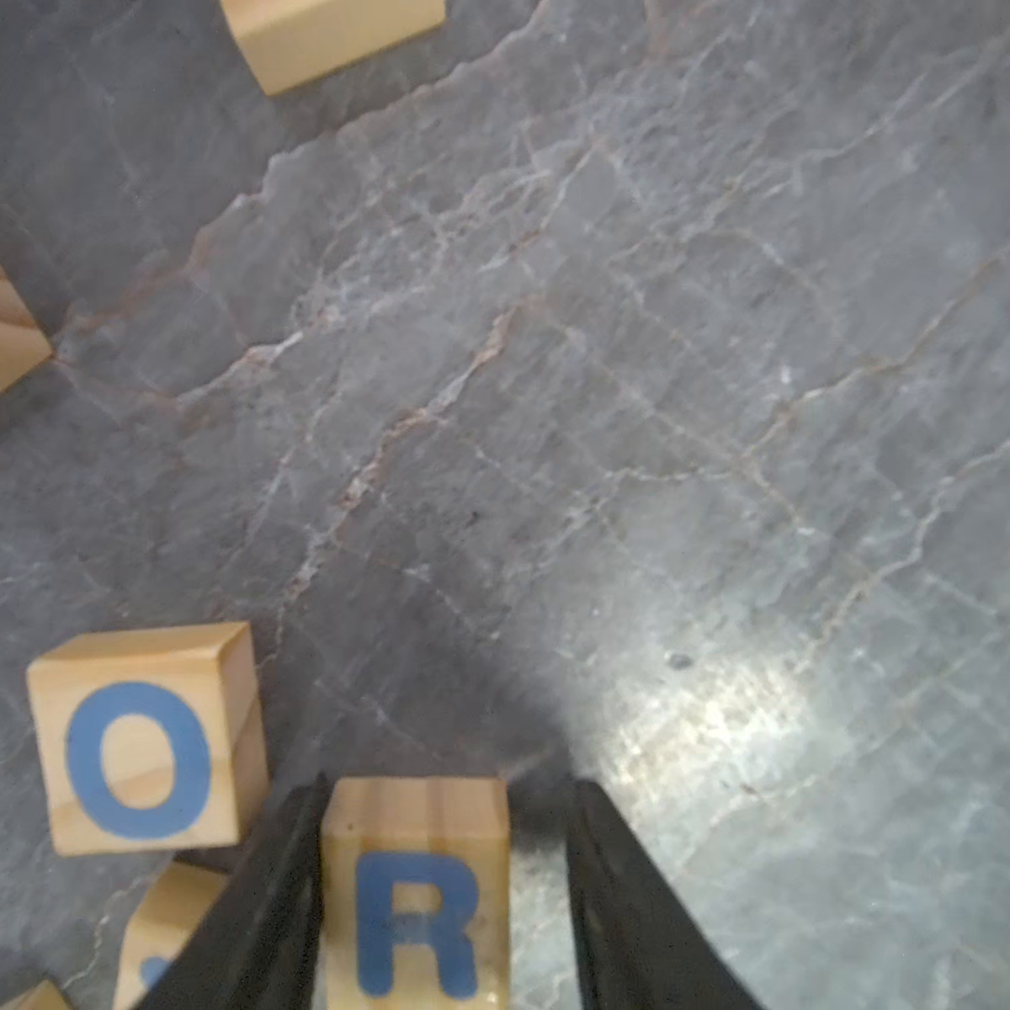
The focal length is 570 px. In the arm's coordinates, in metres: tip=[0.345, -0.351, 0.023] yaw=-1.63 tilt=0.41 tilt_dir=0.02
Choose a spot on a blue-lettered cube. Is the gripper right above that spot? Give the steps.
Blue-lettered cube: pixel (148, 713)
Where the gripper would land: (429, 818)
Error right in the picture: about -0.041 m
Error up in the picture: about 0.021 m
Picture right, in the arm's axes = (cos(yaw), sin(yaw)) = (cos(-1.63), sin(-1.63)) = (-0.059, -0.998)
Picture up, in the arm's axes = (-sin(yaw), cos(yaw)) = (0.998, -0.059)
Move = error right * picture right + error up * picture up = -0.041 * (-0.059, -0.998) + 0.021 * (0.998, -0.059) = (0.023, 0.040) m
Target = tip + move = (0.345, -0.351) + (0.023, 0.040) = (0.368, -0.311) m
Distance to move = sqrt(0.023^2 + 0.040^2) = 0.046 m
Lined up (within 0.02 m)? 0.046 >= 0.02, so no
